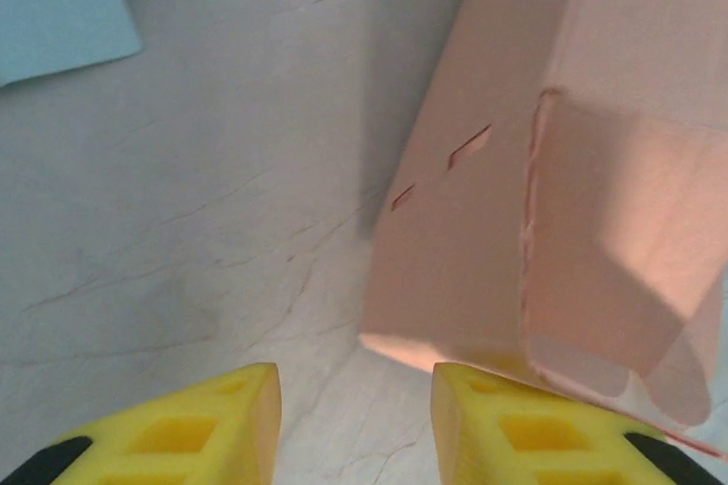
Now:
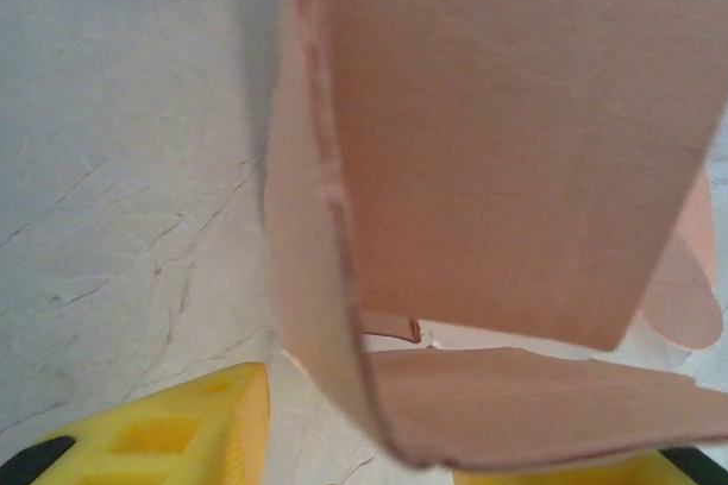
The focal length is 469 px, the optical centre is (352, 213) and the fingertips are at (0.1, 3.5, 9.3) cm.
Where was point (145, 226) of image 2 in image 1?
[288, 223]
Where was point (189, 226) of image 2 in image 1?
[319, 230]
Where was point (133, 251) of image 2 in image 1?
[276, 239]
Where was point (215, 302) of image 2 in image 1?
[326, 292]
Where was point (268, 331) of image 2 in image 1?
[357, 324]
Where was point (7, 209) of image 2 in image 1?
[199, 189]
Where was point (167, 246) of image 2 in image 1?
[300, 241]
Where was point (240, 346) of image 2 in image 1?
[336, 331]
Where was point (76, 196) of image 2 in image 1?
[245, 191]
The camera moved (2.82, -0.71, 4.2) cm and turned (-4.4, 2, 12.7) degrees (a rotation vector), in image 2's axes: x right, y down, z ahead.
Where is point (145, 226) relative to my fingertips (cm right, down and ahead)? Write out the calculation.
Same point in image 1: (288, 223)
Lens distortion: small
With the camera's turn undone = (288, 223) rotated by (4.4, -2, -12.7) degrees = (271, 203)
Disparity in x = 271 − 145 = 126 px
Pixels from centre = 271 − 352 = -81 px
Depth = (focal length × move right − pixels from centre × move ahead) ÷ disparity = (469 × 2.82 − (-81) × 4.2) ÷ 126 = (1322.58 − (-340.2)) ÷ 126 = 1662.78 ÷ 126 = 13.2 cm
Right of the camera = (x − centre x) × depth ÷ focal length = (145 − 352) × 13.2 ÷ 469 = -5.8 cm
Down from the camera = (y − centre y) × depth ÷ focal length = (226 − 213) × 13.2 ÷ 469 = 0.4 cm
From the fingertips = (right, down, depth) − fingertips = (-5.8, 0.4, 13.2) − (0.1, 3.5, 9.3) = (-5.9, -3.1, 3.9) cm
Would the fingertips close on that exact spot? no
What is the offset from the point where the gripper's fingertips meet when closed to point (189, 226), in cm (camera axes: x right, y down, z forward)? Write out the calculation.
Same point in image 1: (319, 230)
Lens distortion: small
With the camera's turn undone = (319, 230) rotated by (4.4, -2, -12.7) degrees = (303, 203)
Disparity in x = 303 − 189 = 114 px
Pixels from centre = 303 − 352 = -49 px
Depth = (focal length × move right − pixels from centre × move ahead) ÷ disparity = (469 × 2.82 − (-49) × 4.2) ÷ 114 = (1322.58 − (-205.8)) ÷ 114 = 1528.38 ÷ 114 = 13.4 cm
Right of the camera = (x − centre x) × depth ÷ focal length = (189 − 352) × 13.4 ÷ 469 = -4.7 cm
Down from the camera = (y − centre y) × depth ÷ focal length = (226 − 213) × 13.4 ÷ 469 = 0.4 cm
From the fingertips = (right, down, depth) − fingertips = (-4.7, 0.4, 13.4) − (0.1, 3.5, 9.3) = (-4.8, -3.1, 4.1) cm
Would the fingertips close on that exact spot? no
